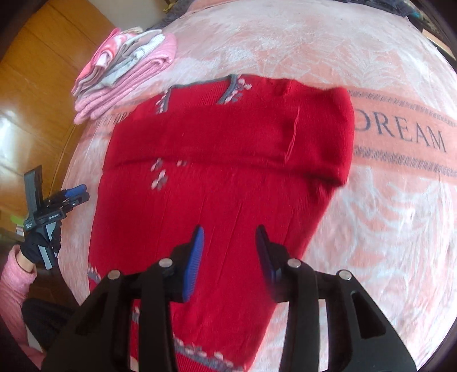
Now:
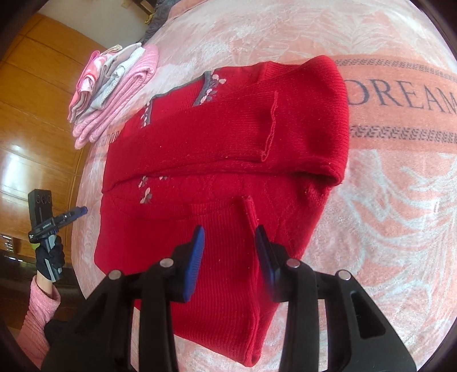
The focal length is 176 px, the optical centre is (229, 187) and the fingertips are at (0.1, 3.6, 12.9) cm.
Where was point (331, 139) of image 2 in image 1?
[340, 154]
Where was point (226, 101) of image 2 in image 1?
[254, 107]
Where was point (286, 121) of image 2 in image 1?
[305, 134]
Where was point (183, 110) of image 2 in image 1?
[207, 105]
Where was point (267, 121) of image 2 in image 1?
[290, 131]
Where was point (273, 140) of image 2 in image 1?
[293, 147]
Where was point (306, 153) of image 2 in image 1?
[320, 161]
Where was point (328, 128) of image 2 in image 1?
[338, 145]
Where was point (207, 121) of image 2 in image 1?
[235, 119]
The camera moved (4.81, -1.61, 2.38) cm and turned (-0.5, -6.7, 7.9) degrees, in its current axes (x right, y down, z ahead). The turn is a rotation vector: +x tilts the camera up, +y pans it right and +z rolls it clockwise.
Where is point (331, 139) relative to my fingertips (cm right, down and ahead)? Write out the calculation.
In image 1: (340, 154)
Lens distortion: too large to triangulate
Estimated depth ≈ 12.1 cm
Right of the camera ≈ 8.2 cm
Down from the camera ≈ -3.9 cm
From the fingertips = (right, down, depth) − fingertips = (8.2, -3.9, 12.1) − (0.1, 3.6, 12.9) = (8.1, -7.5, -0.8) cm
Is that point where the fingertips would close? no
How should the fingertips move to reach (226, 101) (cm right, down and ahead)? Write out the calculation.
In image 1: (254, 107)
Lens distortion: small
Corrected for the turn = (254, 107) rotated by (0.5, 6.7, -7.9) degrees = (264, 99)
Parallax in x = 264 − 226 = 38 px
Pixels from centre = 264 − 229 = 35 px
Depth = (focal length × move right − pixels from centre × move ahead) ÷ parallax = (176 × 4.81 − 35 × 2.38) ÷ 38 = (846.56 − 83.3) ÷ 38 = 763.26 ÷ 38 = 20.1 cm
Right of the camera ≈ -0.3 cm
Down from the camera ≈ -10.8 cm
From the fingertips = (right, down, depth) − fingertips = (-0.3, -10.8, 20.1) − (0.1, 3.6, 12.9) = (-0.4, -14.4, 7.2) cm
Is that point where the fingertips would close? no
